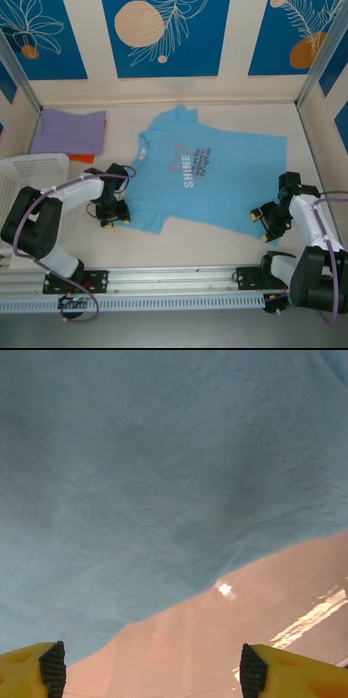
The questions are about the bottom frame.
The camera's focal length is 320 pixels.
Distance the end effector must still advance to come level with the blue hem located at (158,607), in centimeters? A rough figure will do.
approx. 5 cm
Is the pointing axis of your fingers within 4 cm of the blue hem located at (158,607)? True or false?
true
